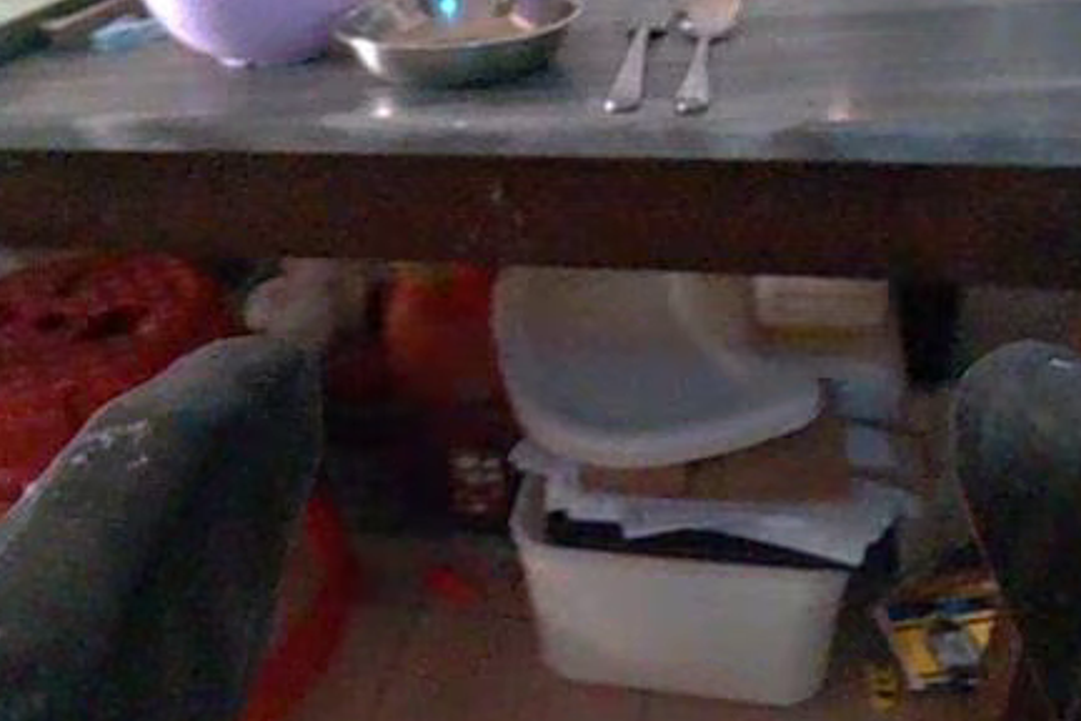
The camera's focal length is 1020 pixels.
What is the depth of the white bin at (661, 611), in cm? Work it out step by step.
Physical span ~ 29.4 cm
Endpoints: (527, 570), (826, 661)
Apparent span = sqrt((826 - 527)**2 + (661 - 570)**2) = 313 px
Depth = focal length * physical span / apparent span = 1020 * 29.4 / 313 = 95.8 cm
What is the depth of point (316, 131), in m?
0.507
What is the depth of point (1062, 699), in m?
0.081
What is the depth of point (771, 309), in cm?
102.5
